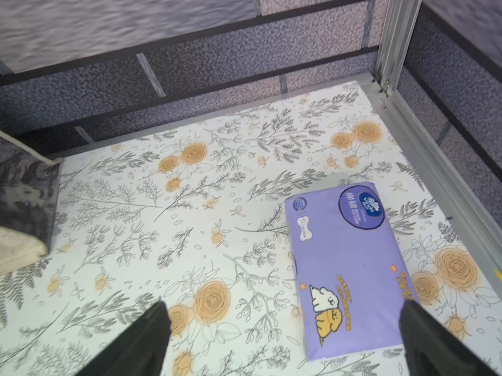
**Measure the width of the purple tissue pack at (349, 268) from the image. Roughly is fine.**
Somewhere near 94mm.

